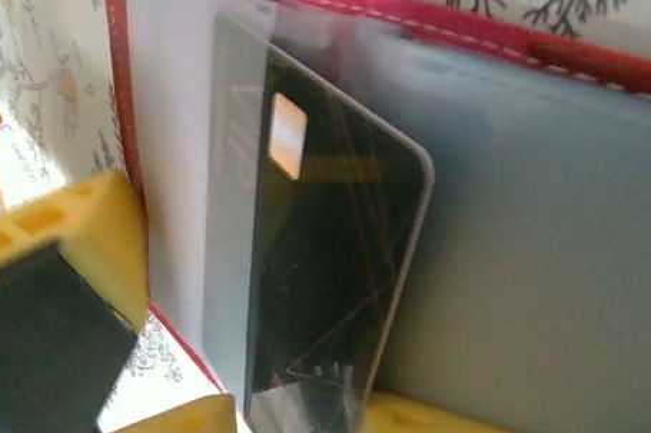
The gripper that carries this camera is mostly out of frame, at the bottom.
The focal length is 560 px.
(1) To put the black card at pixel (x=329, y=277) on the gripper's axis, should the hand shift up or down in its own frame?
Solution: In the end effector's frame, the vertical direction toward the black card at pixel (x=329, y=277) is up.
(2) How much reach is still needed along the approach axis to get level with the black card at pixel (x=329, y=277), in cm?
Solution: Along where the gripper points, the separation between its tips and the black card at pixel (x=329, y=277) is 0.7 cm.
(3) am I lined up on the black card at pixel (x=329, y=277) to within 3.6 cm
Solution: yes
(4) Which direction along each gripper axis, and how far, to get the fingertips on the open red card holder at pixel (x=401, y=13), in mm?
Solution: Using the gripper's own axes, the move from the fingertips to the open red card holder at pixel (x=401, y=13) is 13 mm right, 64 mm up and 7 mm forward.
